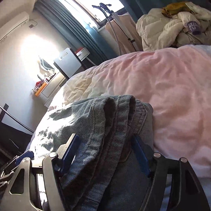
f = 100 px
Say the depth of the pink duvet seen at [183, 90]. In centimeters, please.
14.2
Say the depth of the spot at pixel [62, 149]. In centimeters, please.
8.4
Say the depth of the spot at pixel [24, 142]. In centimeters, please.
103.2
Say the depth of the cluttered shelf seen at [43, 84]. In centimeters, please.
116.0
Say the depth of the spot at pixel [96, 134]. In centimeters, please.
10.6
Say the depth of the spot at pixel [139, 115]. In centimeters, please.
13.1
